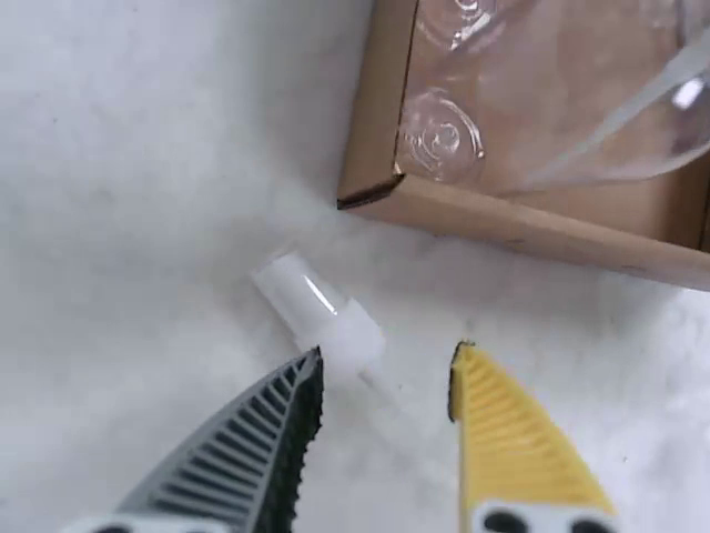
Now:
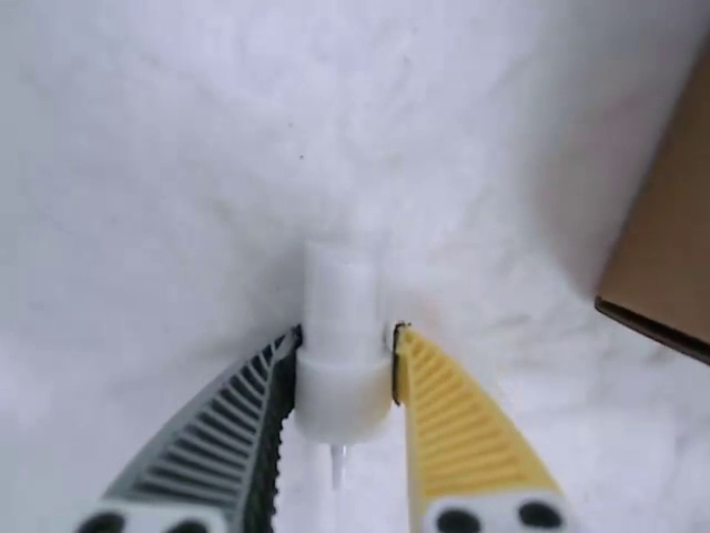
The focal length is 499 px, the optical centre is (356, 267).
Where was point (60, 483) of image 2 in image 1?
out of view
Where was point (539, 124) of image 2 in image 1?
[265, 65]
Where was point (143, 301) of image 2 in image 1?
out of view
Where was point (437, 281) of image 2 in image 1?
[204, 207]
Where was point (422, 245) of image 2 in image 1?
[182, 178]
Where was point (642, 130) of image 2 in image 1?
[355, 61]
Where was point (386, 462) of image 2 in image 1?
[191, 378]
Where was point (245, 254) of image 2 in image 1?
[12, 206]
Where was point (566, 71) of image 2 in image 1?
[278, 20]
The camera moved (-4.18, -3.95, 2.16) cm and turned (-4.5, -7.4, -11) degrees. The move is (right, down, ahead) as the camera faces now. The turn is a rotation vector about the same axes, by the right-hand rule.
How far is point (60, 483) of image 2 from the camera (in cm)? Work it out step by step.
Same point in image 1: out of view, so can't triangulate
Depth by eye: about 12.2 cm
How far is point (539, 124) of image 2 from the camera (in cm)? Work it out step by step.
Same point in image 1: (265, 65)
Lens distortion: small
With the camera's turn undone = (265, 65) rotated by (4.5, 7.4, 11) degrees = (373, 12)
Shift in x = 373 - 539 = -166 px
Pixels from centre = 373 - 356 = 17 px
Depth = (focal length * move right - pixels from centre * move ahead) / shift = (499 * (-4.18) - 17 * 2.16) / (-166) = (-2085.82 - 36.72) / (-166) = -2122.54 / (-166) = 12.8 cm
